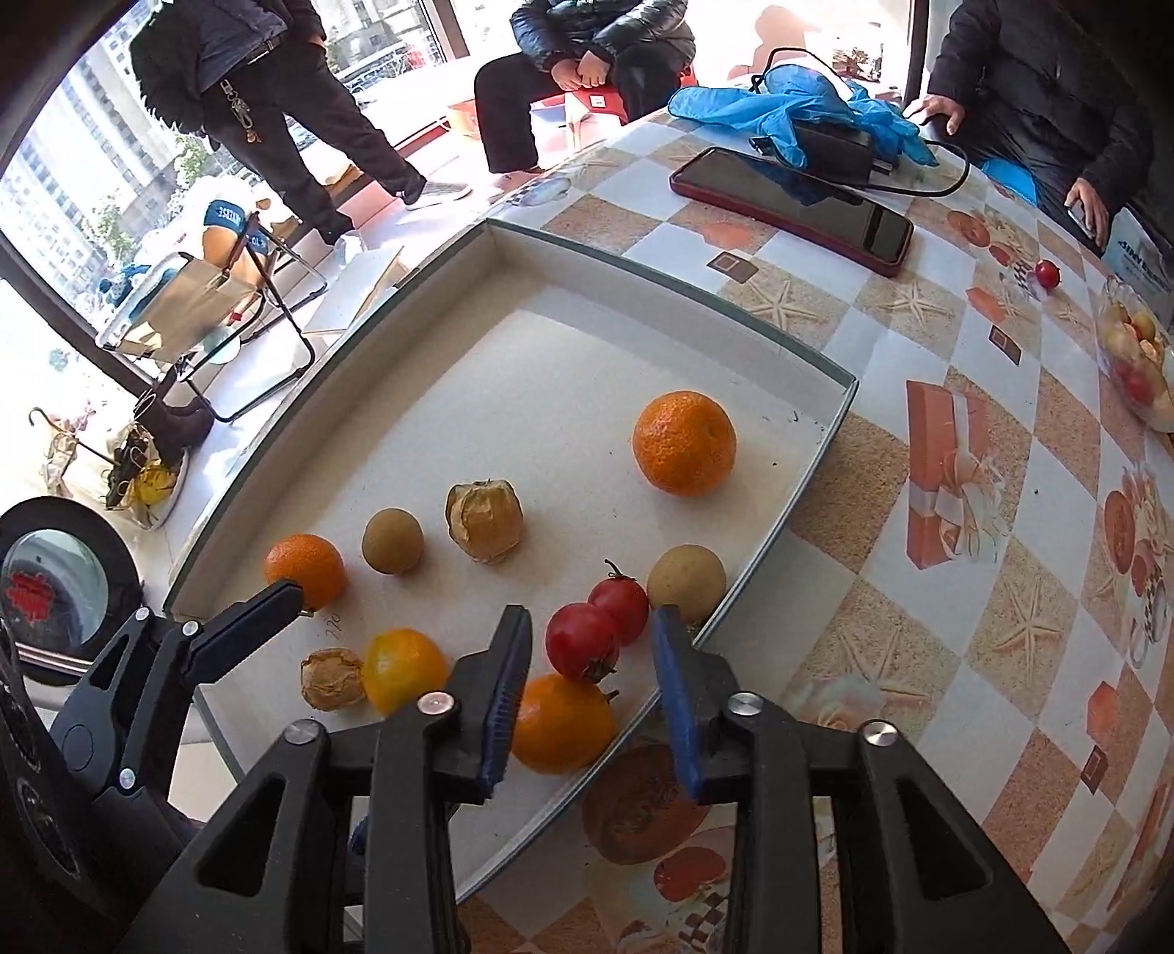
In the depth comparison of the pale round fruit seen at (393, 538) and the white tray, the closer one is the pale round fruit.
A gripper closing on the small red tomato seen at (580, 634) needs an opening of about 0.02 m.
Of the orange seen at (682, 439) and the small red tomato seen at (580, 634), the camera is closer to the small red tomato.
